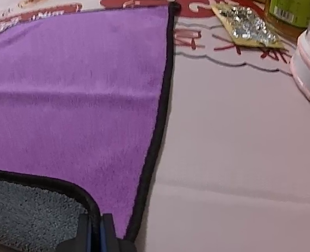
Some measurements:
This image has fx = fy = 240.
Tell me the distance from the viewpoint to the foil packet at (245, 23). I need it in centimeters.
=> roughly 29.2 cm
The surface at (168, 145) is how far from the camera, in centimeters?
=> roughly 19.1 cm
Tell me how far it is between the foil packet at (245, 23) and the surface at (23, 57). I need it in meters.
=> roughly 0.299 m
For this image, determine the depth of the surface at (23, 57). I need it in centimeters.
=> roughly 27.1 cm
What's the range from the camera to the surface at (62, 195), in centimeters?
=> roughly 12.8 cm
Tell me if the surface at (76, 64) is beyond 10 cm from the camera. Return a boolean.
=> true
